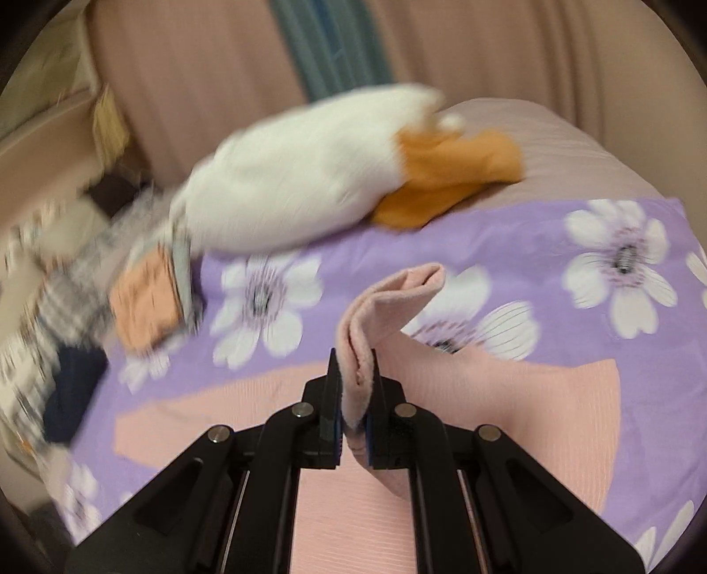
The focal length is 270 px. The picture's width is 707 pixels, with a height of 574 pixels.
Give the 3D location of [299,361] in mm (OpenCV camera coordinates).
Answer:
(-76, 101, 362)

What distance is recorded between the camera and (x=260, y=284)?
1.530 ft

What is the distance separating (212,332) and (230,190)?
0.270 meters

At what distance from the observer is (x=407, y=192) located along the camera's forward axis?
1.176ft

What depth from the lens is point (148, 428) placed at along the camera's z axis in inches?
13.08

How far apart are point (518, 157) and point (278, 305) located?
20.39 inches

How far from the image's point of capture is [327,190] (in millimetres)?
350

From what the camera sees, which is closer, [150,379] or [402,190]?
[402,190]

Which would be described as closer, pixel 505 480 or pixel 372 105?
pixel 505 480

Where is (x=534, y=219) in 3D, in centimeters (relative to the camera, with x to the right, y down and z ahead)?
(24.8, -9.6, 30.6)

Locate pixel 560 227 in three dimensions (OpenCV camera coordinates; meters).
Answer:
(0.282, -0.084, 0.285)

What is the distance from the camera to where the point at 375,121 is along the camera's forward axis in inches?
11.86

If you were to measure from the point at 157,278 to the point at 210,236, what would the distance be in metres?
0.188

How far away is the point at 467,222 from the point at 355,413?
0.341 metres

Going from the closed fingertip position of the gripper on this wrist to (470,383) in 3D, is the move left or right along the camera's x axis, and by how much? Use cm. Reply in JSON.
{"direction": "right", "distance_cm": 12.5}

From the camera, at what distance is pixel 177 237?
523mm

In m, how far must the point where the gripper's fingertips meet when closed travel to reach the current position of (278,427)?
0.065

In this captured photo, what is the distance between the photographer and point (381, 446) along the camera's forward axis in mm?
67

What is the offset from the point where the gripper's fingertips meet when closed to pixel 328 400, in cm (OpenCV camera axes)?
(-1.0, 0.0, -4.6)

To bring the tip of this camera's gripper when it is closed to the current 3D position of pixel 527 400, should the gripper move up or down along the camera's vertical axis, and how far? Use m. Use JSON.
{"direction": "down", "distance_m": 0.076}

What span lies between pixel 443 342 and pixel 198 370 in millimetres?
404

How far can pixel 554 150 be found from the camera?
46.1 cm

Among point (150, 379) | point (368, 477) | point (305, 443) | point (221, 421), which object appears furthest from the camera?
point (150, 379)

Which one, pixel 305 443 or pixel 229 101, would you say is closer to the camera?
pixel 305 443

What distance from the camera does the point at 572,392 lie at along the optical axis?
7.79 inches

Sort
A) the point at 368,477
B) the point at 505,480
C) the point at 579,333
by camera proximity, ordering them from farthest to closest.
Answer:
the point at 579,333 → the point at 368,477 → the point at 505,480

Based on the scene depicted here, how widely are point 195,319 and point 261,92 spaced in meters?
0.985
